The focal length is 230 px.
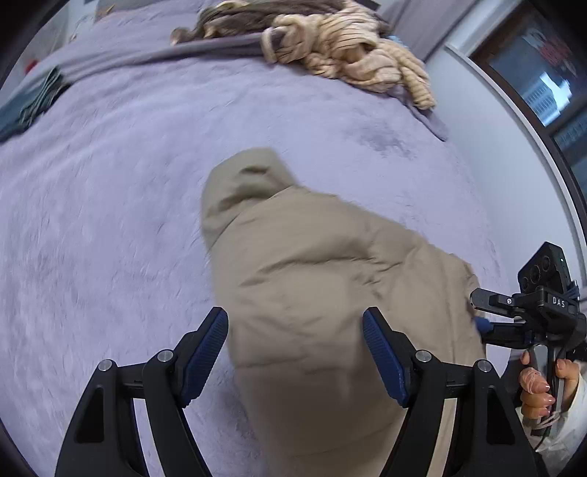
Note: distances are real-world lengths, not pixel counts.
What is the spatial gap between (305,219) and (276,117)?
11.64 inches

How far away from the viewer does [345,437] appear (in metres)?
0.097

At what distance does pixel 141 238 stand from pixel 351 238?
227mm

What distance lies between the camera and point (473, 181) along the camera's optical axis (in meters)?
0.506

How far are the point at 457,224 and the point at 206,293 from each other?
0.487 meters

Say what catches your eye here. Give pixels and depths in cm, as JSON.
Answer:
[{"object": "lavender bed cover", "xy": [110, 220], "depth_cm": 20.9}, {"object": "beige puffy jacket", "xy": [312, 279], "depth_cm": 12.6}]

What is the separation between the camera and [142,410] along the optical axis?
0.146 m

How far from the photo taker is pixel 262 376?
0.109 metres

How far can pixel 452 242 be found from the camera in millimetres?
367

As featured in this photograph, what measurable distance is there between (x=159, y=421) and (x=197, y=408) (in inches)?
7.01

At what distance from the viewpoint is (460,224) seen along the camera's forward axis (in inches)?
15.70

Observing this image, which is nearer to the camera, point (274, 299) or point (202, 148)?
point (274, 299)

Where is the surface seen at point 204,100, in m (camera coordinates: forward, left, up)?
(0.313, 0.160, 0.263)

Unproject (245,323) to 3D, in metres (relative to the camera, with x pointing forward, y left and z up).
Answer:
(0.116, 0.027, -0.040)

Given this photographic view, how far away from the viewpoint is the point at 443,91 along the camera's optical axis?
0.546 m

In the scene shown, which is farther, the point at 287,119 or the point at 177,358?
the point at 287,119

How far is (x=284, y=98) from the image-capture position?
374 mm

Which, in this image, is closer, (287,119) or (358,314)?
(358,314)
